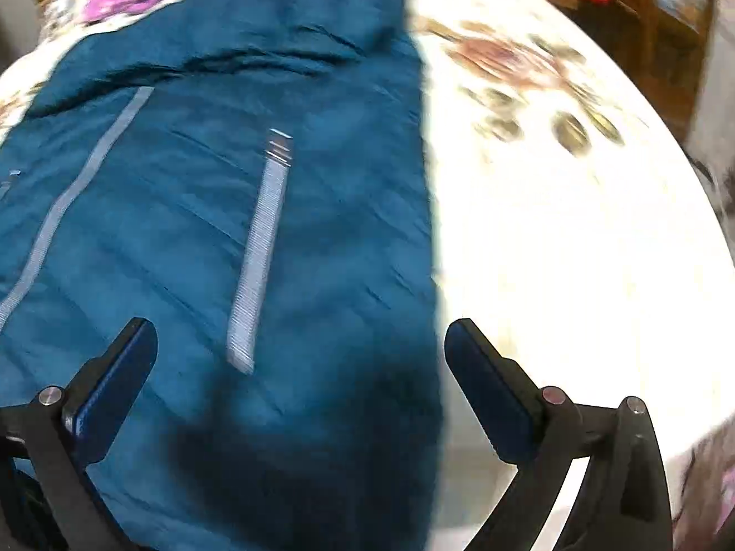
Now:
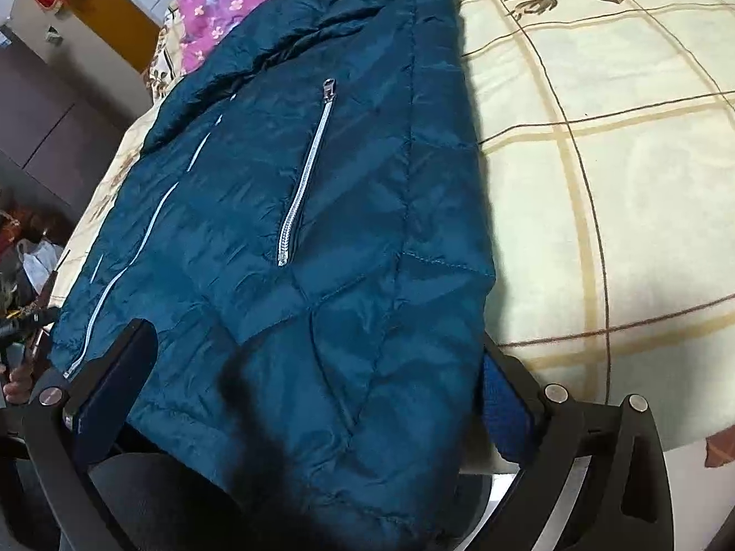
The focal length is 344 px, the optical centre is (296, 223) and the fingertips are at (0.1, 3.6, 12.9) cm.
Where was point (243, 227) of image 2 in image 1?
[179, 304]
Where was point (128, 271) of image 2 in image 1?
[20, 306]
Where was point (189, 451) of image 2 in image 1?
[153, 533]
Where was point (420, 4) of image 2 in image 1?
[397, 83]
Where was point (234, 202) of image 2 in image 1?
[162, 262]
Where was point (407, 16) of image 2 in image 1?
[381, 94]
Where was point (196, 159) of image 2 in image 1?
[102, 166]
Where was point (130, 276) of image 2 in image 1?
[24, 314]
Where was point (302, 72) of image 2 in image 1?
[246, 104]
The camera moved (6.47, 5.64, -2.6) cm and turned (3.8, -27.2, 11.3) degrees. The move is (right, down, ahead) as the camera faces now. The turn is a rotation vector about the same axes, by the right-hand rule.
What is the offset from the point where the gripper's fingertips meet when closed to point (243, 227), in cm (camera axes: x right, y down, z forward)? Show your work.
In image 1: (179, 304)
Lens distortion: small
Corrected for the turn = (179, 304) rotated by (-3.8, 27.2, -11.3) degrees = (365, 331)
Disparity in x = 365 - 243 = 122 px
Pixels from centre = 365 - 296 = 69 px
Depth = (focal length × move right - pixels from centre × move ahead) / disparity = (344 × 6.47 - 69 × (-2.6)) / 122 = (2225.68 - (-179.4)) / 122 = 2405.08 / 122 = 19.7 cm
Right of the camera = (x - centre x) × depth / focal length = (243 - 296) × 19.7 / 344 = -3.0 cm
Down from the camera = (y - centre y) × depth / focal length = (227 - 223) × 19.7 / 344 = 0.2 cm
From the fingertips = (right, down, depth) - fingertips = (-3.0, 0.2, 19.7) - (0.1, 3.6, 12.9) = (-3.1, -3.4, 6.8) cm
Between the fingers? no
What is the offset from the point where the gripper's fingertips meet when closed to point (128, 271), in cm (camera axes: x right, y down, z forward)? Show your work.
In image 1: (20, 306)
Lens distortion: too large to triangulate
Estimated depth ≈ 25.9 cm
Right of the camera ≈ -13.9 cm
Down from the camera ≈ 3.9 cm
From the fingertips = (right, down, depth) - fingertips = (-13.9, 3.9, 25.9) - (0.1, 3.6, 12.9) = (-14.0, 0.3, 13.0) cm
Between the fingers? no
